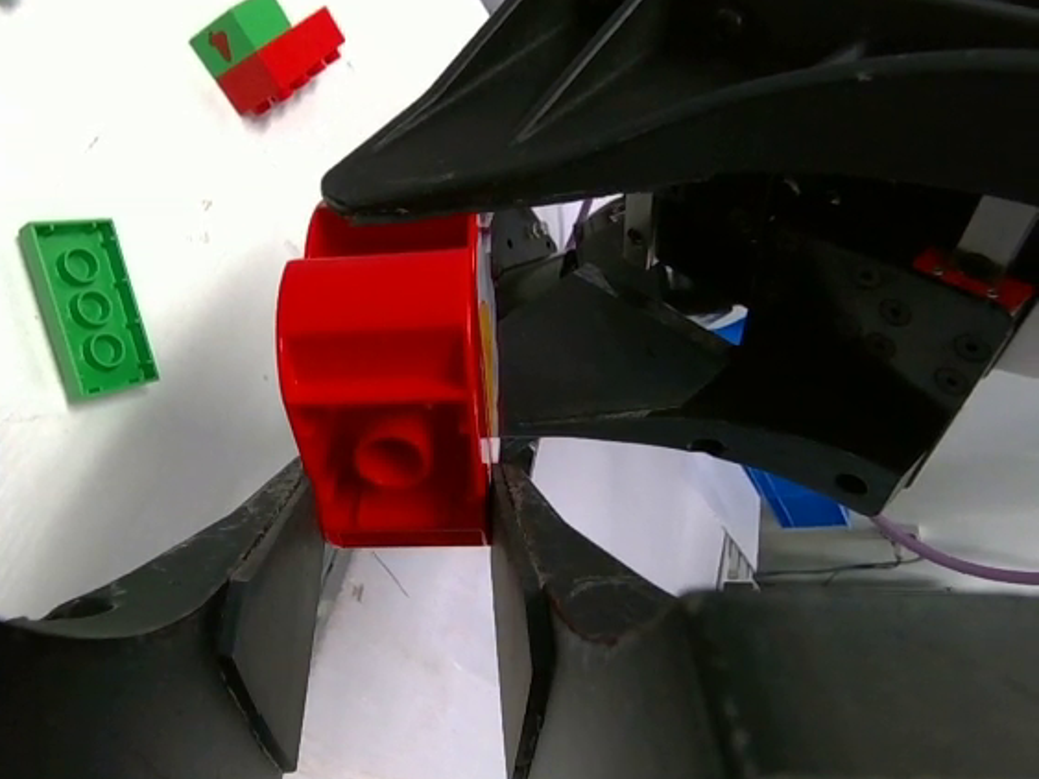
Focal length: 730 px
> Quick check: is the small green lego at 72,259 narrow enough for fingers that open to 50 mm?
yes
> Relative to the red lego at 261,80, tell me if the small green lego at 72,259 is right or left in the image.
left
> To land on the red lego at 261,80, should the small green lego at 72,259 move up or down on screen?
up
